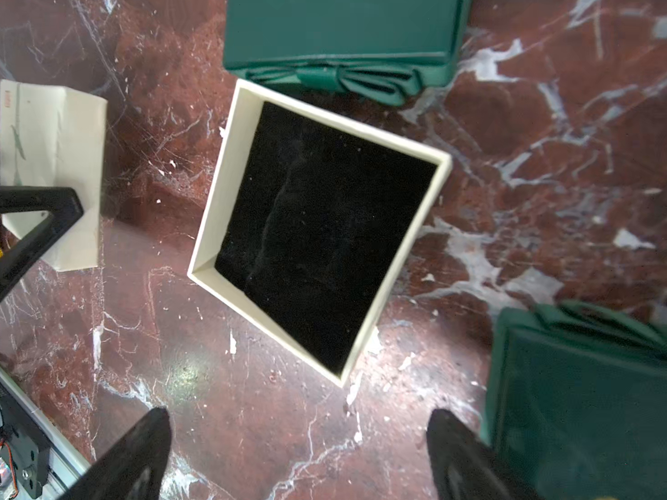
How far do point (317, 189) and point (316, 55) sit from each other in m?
0.04

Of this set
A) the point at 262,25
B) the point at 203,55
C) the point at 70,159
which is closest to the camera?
the point at 262,25

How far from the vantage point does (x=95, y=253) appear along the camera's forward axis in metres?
0.16

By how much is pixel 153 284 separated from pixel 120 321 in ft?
0.16

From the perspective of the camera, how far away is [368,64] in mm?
100

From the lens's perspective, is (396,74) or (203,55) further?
(203,55)

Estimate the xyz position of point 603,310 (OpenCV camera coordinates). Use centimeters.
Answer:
(9.0, 1.9, 11.7)

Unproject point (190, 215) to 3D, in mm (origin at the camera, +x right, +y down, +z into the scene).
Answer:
(-87, -20, 176)

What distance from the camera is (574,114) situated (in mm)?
114

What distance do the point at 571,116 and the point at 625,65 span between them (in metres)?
0.02

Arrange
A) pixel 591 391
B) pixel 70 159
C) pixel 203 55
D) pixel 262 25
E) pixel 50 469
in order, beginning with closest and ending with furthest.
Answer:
pixel 591 391 < pixel 262 25 < pixel 70 159 < pixel 203 55 < pixel 50 469

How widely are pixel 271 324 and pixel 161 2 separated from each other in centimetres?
18.4

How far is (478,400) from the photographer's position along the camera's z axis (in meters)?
0.14

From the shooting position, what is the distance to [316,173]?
0.404ft

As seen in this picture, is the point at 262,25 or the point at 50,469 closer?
the point at 262,25

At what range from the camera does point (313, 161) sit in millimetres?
123

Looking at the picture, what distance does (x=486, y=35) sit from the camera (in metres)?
0.12

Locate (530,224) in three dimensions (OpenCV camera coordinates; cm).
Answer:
(7.0, -0.9, 12.1)

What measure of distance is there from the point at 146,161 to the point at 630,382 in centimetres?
23.2

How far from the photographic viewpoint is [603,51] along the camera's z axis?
10.9 centimetres

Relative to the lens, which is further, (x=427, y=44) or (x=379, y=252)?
(x=379, y=252)

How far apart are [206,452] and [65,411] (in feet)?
0.58

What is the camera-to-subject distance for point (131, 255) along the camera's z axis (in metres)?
0.20
